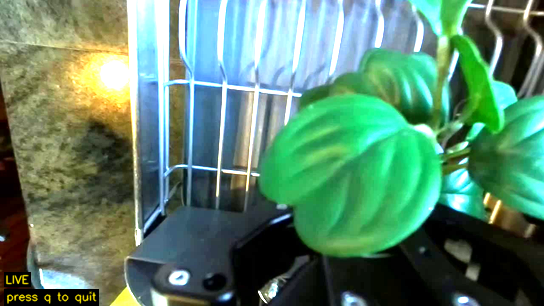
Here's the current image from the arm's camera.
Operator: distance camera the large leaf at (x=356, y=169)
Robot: 3.5 inches
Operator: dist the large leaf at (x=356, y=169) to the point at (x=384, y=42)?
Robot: 9.3 inches
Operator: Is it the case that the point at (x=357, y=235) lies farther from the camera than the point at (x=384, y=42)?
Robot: no
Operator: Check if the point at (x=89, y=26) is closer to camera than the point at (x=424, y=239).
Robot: no
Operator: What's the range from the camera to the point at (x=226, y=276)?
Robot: 3.5 inches
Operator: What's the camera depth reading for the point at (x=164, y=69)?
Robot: 10.5 inches
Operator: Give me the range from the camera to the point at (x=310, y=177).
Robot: 3.7 inches
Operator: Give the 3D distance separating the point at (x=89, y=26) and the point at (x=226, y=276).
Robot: 13.4 inches
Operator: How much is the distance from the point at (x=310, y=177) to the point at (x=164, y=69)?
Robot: 8.6 inches
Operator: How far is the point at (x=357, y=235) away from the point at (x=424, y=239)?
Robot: 1.1 inches
